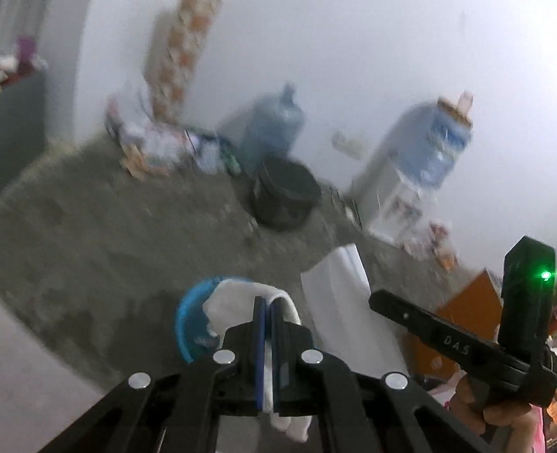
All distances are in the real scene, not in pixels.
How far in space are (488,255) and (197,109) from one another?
230.1 cm

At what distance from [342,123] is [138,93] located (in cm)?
106.1

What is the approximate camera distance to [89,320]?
21.95 inches

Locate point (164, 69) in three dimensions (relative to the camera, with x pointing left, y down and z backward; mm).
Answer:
(563, -798, -1108)

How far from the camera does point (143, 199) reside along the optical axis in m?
0.939

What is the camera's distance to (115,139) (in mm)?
1128

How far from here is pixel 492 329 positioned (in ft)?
2.043

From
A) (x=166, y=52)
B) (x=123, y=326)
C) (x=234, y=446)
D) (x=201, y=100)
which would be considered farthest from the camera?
(x=201, y=100)

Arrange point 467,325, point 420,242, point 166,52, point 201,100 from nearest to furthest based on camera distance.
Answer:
point 467,325, point 166,52, point 201,100, point 420,242

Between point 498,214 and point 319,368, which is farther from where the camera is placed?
point 498,214

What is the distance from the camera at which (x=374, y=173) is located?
146.0cm

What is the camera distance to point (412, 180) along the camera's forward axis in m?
1.221

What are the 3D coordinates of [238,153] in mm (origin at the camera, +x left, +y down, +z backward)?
(197, -370, -1321)

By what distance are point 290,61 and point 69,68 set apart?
1.026m

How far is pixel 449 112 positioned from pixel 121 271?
145.9 centimetres

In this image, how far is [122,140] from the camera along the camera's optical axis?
106.3cm

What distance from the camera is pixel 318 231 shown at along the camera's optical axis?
122.2cm

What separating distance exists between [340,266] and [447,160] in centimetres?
118.2

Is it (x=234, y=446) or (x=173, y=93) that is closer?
(x=234, y=446)

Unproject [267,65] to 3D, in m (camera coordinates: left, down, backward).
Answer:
(0.046, -0.804, -1.180)

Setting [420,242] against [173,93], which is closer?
[173,93]

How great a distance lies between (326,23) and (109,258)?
52.58 inches

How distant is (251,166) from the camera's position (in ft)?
4.246
